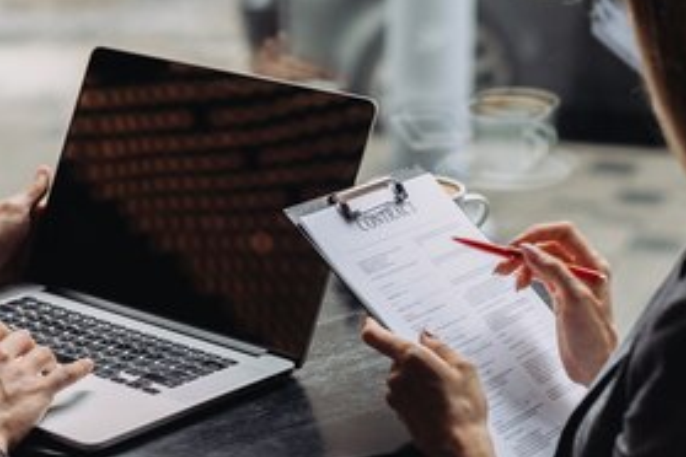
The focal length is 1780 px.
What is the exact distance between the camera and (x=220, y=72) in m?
1.75

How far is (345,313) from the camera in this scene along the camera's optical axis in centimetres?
187

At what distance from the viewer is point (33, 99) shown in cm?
645

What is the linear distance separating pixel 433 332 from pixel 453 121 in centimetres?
226

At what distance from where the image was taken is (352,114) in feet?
5.34

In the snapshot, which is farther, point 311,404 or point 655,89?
point 311,404

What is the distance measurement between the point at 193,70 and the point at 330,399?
1.18 feet

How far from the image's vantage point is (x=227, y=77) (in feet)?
5.72

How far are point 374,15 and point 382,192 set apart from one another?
3617mm

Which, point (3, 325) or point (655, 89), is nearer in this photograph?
point (655, 89)

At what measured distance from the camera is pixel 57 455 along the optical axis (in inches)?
58.7

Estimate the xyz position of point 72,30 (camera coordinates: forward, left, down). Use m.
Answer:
(7.61, 1.16, -0.85)

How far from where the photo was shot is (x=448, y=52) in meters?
4.79

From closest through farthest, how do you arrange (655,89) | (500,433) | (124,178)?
1. (655,89)
2. (500,433)
3. (124,178)

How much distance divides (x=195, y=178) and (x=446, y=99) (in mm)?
2968

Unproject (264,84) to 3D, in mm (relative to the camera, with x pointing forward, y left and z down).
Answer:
(1704, 76, -138)

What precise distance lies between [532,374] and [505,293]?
0.31 ft

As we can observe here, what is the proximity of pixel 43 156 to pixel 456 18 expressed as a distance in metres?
1.62

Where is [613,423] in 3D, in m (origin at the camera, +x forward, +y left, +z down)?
(1.26, -0.19, 0.14)

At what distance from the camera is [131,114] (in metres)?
1.80

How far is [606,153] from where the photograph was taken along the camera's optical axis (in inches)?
181

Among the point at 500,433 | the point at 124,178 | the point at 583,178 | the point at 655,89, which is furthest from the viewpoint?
the point at 583,178

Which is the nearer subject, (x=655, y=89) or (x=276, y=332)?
(x=655, y=89)
